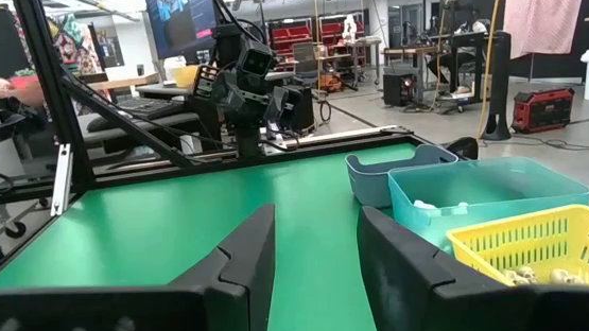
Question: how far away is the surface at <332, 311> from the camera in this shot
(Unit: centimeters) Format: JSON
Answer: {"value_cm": 31.0}

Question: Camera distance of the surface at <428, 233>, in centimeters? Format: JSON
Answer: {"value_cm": 37.1}

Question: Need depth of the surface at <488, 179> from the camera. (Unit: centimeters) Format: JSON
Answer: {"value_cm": 46.0}

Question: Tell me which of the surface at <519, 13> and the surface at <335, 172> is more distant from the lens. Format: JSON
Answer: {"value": "surface at <519, 13>"}

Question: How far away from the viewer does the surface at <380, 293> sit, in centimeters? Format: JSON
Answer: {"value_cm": 8.5}

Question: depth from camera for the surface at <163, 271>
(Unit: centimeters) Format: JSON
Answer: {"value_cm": 38.6}

